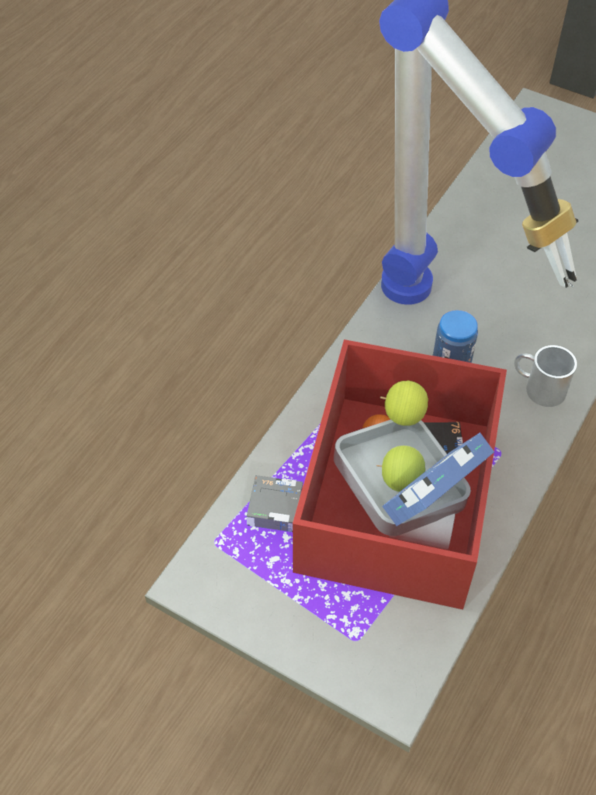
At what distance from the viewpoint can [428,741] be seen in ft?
7.54

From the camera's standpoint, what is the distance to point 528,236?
75.00 inches

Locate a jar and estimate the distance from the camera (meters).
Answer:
(456, 336), 2.017 meters

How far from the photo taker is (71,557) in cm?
256.1

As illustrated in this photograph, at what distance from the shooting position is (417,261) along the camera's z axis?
2146 millimetres

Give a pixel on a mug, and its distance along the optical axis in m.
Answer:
(545, 383), 2.024 m

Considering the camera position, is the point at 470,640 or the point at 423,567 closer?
the point at 423,567

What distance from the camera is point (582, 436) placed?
2782 mm

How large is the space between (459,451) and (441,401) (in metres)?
0.28

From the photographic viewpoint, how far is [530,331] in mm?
2191

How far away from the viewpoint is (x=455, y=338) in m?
2.02

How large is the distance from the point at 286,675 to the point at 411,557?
283mm

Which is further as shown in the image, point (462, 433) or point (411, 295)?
point (411, 295)

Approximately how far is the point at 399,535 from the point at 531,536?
87.3 cm

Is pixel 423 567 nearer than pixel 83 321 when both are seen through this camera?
Yes

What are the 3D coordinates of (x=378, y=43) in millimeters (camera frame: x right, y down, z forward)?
(288, -1270, 3809)

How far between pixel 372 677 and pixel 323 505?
13.11 inches

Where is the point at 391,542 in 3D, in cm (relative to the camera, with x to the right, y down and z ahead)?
(15.0, 23.1, 169.9)

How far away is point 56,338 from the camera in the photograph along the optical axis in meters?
2.98
